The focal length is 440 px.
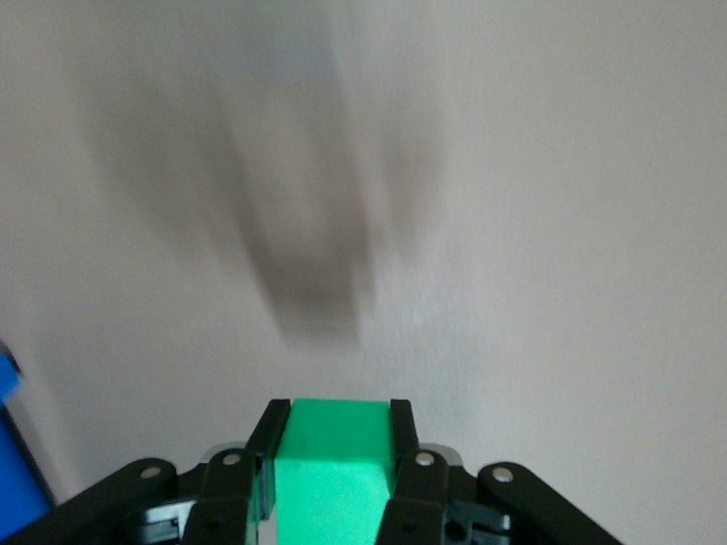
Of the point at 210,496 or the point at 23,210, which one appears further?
the point at 23,210

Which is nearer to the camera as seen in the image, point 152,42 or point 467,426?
point 152,42

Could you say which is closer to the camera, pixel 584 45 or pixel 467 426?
pixel 584 45

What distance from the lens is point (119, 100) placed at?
15.9 centimetres

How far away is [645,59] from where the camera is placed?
15.1cm

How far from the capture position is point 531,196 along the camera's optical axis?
0.170 m

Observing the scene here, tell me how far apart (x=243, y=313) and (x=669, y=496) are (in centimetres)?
24.0

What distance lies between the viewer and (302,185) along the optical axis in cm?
17.0

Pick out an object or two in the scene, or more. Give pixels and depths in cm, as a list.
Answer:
- green cube (335,453): 11.8 cm

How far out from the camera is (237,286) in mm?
186

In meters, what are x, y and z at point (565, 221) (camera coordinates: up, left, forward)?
(0.022, -0.078, 0.173)

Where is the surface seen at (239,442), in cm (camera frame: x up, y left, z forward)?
(-8.1, 6.3, 21.4)

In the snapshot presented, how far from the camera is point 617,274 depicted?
0.182m

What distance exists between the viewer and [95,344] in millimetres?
198

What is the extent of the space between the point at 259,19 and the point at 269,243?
0.262ft

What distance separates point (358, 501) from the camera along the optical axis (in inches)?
4.57

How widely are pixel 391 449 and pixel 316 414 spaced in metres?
0.027

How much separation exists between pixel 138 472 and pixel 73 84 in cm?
13.7
